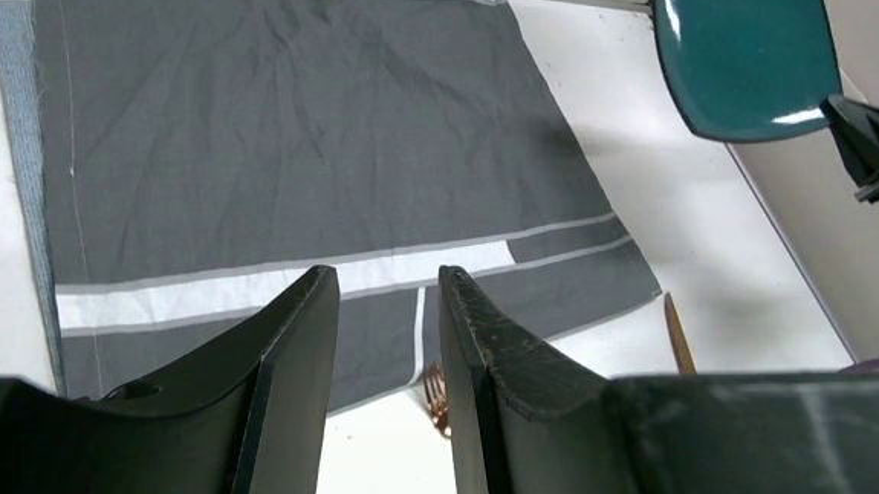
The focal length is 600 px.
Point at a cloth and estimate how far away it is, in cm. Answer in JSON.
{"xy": [245, 132], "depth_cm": 50.5}
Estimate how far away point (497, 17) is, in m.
0.725
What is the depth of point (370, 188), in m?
0.533
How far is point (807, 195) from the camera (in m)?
0.789
